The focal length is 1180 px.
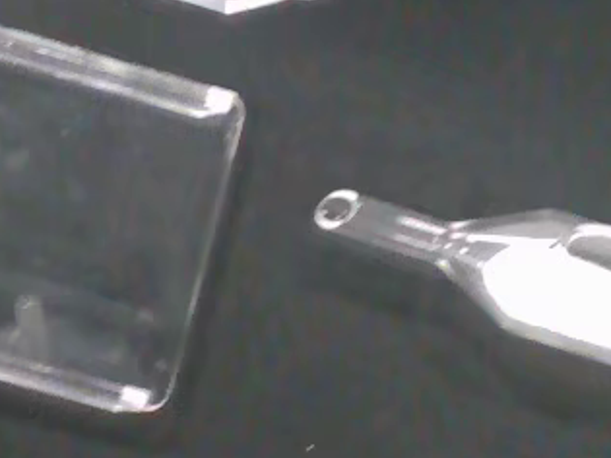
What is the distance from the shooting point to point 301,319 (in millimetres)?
324

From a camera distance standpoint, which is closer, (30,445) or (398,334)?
(30,445)

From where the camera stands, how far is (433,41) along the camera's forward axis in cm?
36.5

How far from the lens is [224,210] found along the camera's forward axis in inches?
13.02

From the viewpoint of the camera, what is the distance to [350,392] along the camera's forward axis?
0.32 metres

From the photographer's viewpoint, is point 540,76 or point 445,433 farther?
point 540,76

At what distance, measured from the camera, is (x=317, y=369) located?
0.32 metres

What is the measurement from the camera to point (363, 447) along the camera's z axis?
1.033 feet

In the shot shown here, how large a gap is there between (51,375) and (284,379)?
0.06m

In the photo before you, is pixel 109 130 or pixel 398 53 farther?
pixel 398 53

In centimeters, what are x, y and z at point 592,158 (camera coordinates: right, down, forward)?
(8.5, -2.1, 36.2)

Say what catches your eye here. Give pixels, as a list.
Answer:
- clear glass scoop (544,280)

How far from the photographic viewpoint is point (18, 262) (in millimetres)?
311

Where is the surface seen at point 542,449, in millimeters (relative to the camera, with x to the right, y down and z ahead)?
(64, 60, 325)

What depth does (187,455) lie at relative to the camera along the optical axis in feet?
1.00

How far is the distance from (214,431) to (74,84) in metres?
0.11

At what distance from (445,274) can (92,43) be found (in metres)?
0.12

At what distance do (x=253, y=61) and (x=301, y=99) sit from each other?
18 millimetres
